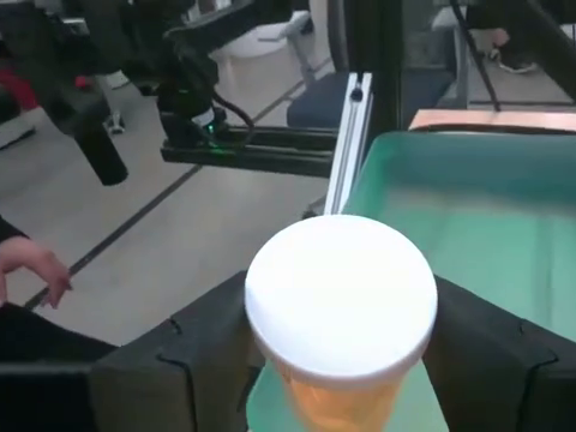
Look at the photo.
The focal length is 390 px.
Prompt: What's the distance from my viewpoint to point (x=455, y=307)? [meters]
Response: roughly 0.079 meters

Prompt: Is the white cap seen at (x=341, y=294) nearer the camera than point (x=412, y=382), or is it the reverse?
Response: the white cap seen at (x=341, y=294)

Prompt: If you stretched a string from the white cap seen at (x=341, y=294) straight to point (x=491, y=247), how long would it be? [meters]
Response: roughly 0.243 meters

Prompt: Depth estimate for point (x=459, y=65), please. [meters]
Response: roughly 1.322 meters

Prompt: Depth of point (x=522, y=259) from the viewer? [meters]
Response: roughly 0.269 meters

